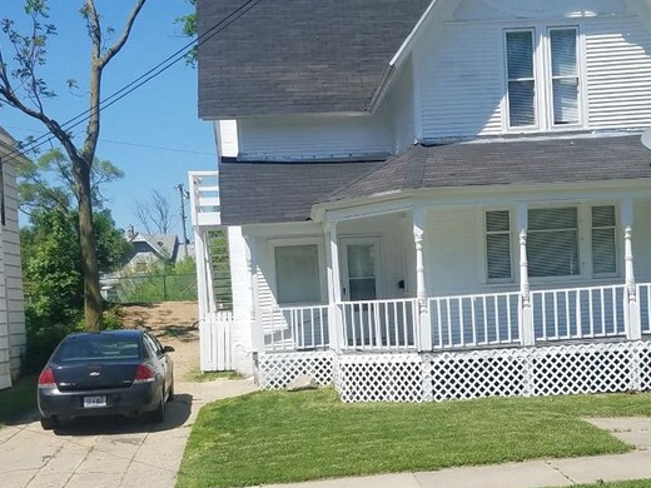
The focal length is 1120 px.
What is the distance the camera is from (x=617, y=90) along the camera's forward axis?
19745mm

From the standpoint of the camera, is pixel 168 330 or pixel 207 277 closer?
pixel 207 277

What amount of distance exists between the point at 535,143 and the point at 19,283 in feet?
50.9

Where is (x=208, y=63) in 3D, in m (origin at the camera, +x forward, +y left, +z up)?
(23.61, 2.38, 3.73)

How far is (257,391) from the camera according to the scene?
20617 millimetres

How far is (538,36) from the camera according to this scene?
19735mm

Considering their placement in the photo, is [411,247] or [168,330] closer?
[411,247]

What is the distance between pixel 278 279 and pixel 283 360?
225cm

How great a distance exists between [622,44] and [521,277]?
518 centimetres

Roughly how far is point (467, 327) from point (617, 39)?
19.2 feet

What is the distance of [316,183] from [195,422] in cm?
611

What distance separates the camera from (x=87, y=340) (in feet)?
59.3

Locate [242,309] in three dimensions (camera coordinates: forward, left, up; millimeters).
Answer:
(24448, 1770, -1422)

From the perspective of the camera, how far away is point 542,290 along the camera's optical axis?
17777 mm

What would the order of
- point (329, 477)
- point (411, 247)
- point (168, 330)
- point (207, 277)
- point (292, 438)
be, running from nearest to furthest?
point (329, 477) → point (292, 438) → point (411, 247) → point (207, 277) → point (168, 330)

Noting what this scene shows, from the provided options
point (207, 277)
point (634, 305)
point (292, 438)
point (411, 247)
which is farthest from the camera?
point (207, 277)

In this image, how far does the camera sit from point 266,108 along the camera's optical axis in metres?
22.4

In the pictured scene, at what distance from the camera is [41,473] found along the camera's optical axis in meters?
14.0

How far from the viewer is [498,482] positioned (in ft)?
36.7

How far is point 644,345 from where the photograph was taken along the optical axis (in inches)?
683

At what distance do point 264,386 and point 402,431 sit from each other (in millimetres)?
6951

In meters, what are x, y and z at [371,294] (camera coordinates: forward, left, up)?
(22.20, -0.91, -1.01)

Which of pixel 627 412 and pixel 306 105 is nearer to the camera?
pixel 627 412
